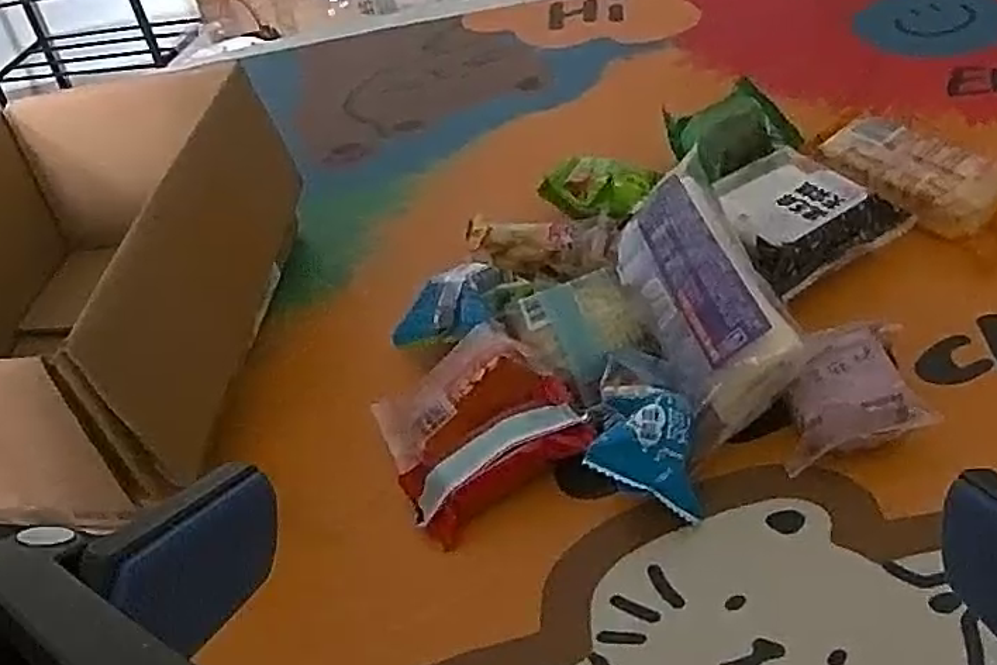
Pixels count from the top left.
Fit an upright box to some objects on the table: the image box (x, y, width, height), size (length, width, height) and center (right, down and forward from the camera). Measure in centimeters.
- red snack bag: [373, 327, 220, 221]; [6.7, 5.5, 3.2]; [-0.7, 3.6, 38.3] cm

